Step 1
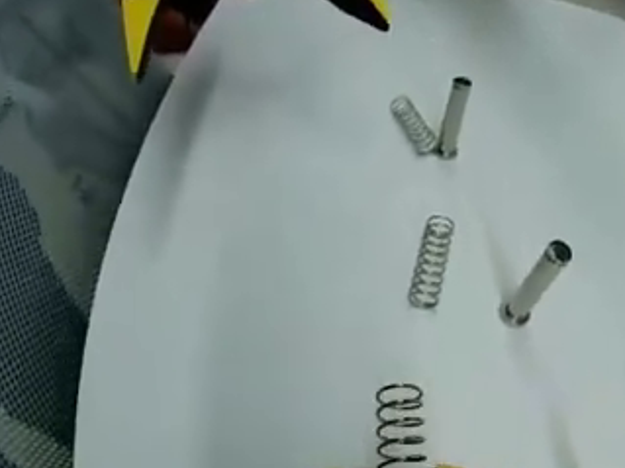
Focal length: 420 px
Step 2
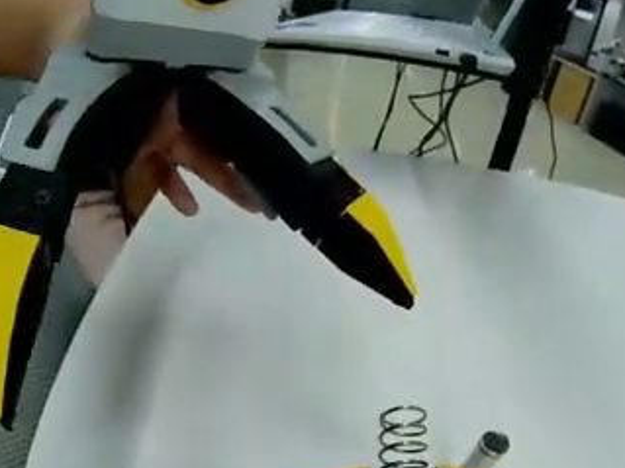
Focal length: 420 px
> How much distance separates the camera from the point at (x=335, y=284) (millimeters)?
Approximately 284 mm
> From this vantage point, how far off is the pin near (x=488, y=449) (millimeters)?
Approximately 126 mm
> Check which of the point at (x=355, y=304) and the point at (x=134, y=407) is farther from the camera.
The point at (x=355, y=304)
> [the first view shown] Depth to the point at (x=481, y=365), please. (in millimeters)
Approximately 178 mm
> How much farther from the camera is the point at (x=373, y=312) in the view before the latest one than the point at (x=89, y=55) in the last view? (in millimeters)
63 mm
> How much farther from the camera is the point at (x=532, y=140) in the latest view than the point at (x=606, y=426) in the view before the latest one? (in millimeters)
3233 mm
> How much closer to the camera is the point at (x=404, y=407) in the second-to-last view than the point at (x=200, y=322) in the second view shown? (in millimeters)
79 mm
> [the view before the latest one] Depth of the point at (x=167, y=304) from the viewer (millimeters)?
Approximately 209 mm
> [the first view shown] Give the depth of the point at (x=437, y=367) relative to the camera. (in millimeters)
Approximately 179 mm
